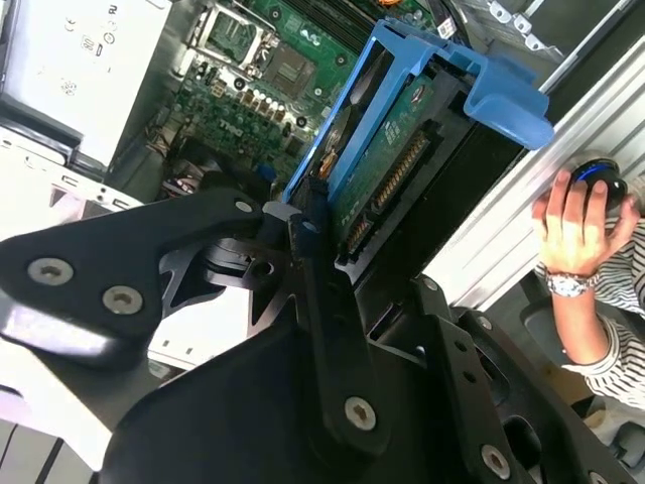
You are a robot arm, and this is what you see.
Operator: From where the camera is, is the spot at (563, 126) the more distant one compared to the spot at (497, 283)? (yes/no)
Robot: No
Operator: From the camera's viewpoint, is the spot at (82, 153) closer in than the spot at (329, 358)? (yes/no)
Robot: No
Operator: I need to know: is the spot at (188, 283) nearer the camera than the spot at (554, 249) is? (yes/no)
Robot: Yes
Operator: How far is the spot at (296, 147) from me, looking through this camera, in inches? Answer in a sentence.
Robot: The estimated depth of the spot at (296, 147) from the camera is 17.7 in.
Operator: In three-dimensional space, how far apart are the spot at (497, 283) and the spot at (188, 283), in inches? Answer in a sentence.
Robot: distance from the spot at (497, 283) to the spot at (188, 283) is roughly 23.6 in
